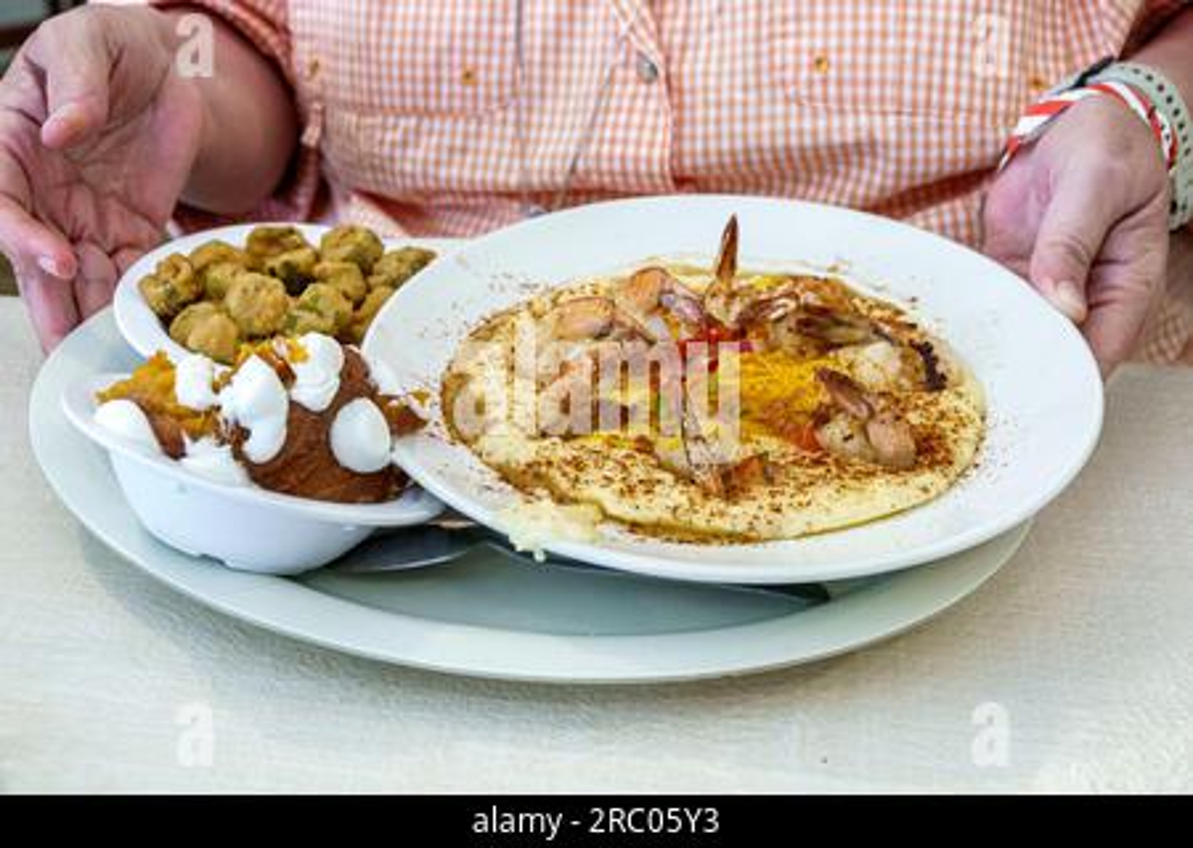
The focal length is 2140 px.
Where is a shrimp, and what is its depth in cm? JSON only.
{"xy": [865, 425], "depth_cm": 78.7}
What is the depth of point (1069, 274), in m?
0.88
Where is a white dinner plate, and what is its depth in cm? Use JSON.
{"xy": [491, 589], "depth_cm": 75.5}
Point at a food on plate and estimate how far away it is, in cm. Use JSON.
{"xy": [717, 401], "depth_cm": 79.4}
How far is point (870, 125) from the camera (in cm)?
99.2
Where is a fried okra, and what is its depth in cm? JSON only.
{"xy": [208, 332], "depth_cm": 84.0}
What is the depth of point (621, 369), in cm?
81.6
